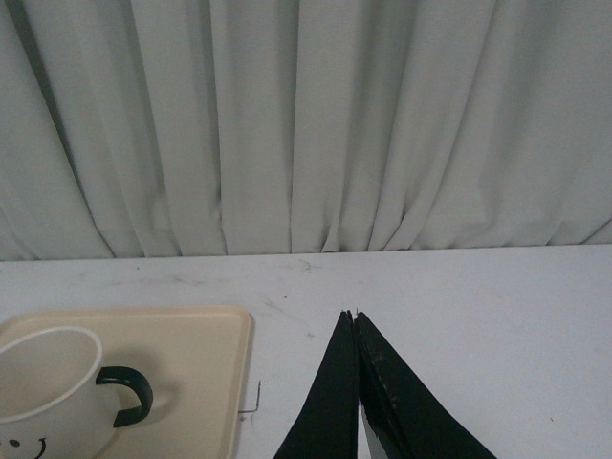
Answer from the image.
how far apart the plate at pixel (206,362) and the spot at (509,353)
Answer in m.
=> The segment joining the plate at pixel (206,362) and the spot at (509,353) has a length of 0.341 m.
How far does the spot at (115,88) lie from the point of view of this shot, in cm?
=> The camera is separated from the spot at (115,88) by 42.0 cm.
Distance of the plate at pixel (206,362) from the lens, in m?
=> Relative to the camera, the plate at pixel (206,362) sits at a depth of 0.415 m.
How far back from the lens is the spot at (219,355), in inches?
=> The camera sees the spot at (219,355) at a depth of 16.7 in.
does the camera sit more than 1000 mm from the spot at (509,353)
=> nope
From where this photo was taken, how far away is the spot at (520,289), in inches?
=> Seen from the camera, the spot at (520,289) lies at a depth of 20.7 in.
